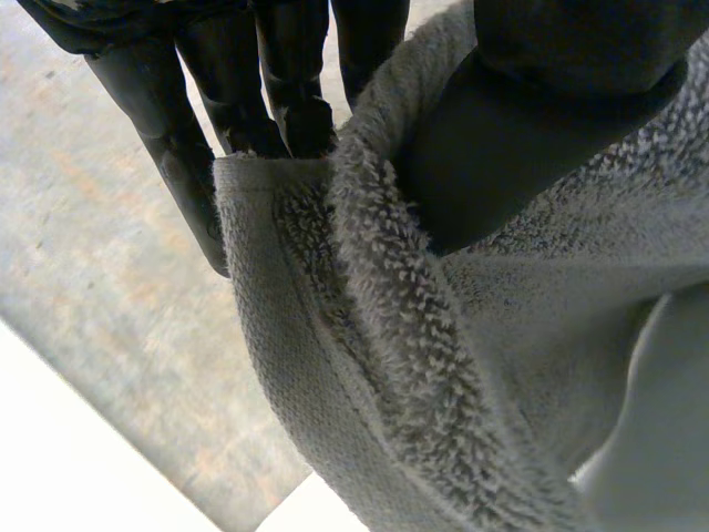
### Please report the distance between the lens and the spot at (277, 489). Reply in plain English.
It's 28.8 inches away.

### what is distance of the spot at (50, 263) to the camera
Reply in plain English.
About 26.0 inches from the camera.

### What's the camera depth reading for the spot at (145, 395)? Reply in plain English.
27.2 inches.

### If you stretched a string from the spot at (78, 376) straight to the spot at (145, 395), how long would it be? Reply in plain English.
Best guess: 4.1 inches.

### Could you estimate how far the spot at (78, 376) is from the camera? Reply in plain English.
Somewhere near 26.4 inches.

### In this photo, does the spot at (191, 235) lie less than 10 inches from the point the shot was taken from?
No

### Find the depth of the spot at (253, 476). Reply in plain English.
It's 28.5 inches away.

